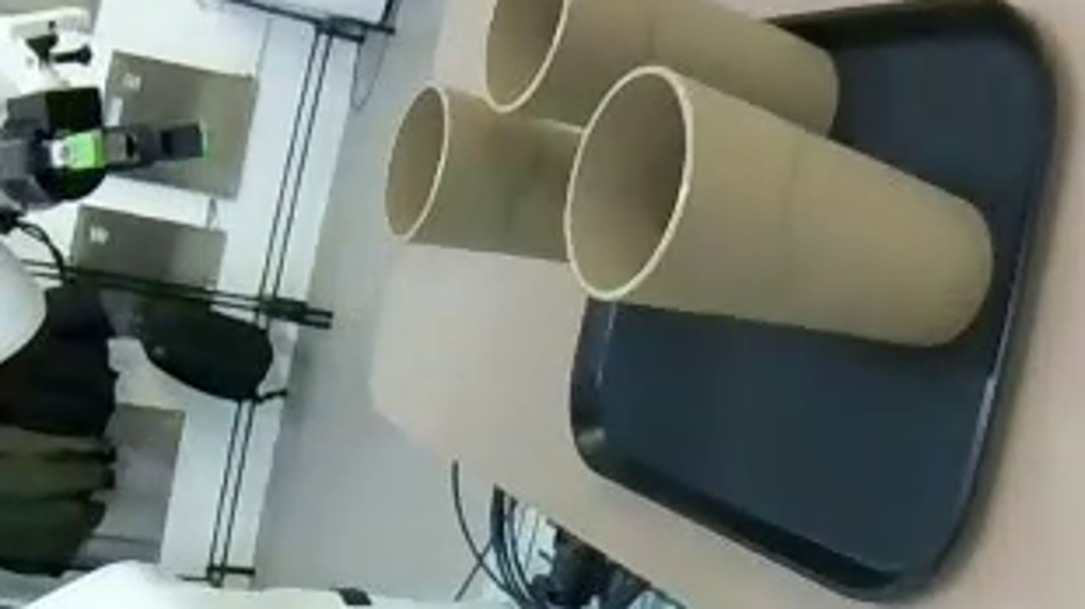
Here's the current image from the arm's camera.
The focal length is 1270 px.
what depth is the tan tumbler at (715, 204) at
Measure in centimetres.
41.3

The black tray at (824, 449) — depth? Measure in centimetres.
57.3

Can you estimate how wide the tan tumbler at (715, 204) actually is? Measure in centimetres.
7.3

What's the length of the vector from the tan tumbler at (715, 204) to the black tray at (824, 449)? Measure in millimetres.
196

